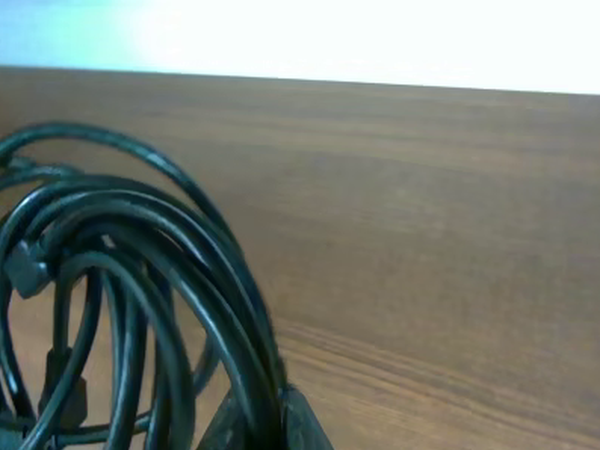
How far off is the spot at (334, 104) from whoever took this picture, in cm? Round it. That's 68 cm.
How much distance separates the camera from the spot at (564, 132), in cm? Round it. Estimated at 57 cm.
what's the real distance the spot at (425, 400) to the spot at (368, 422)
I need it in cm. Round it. Looks like 5 cm.
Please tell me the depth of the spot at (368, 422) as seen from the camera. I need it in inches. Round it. Maybe 15 in.
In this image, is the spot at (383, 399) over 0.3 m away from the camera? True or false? True.
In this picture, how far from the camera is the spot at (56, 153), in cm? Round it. The spot at (56, 153) sits about 70 cm away.
